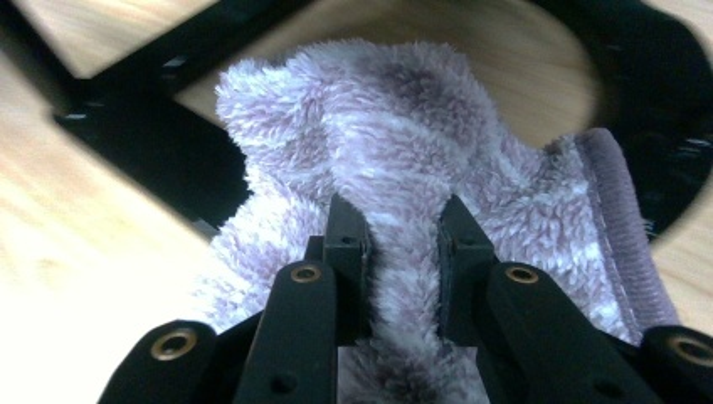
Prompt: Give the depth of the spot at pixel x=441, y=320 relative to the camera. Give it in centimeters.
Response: 8.4

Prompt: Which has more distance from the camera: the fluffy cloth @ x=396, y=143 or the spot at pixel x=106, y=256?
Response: spot at pixel x=106, y=256

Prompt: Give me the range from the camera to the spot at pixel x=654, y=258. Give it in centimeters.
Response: 13.2

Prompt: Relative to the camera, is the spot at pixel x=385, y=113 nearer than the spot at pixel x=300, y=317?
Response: No

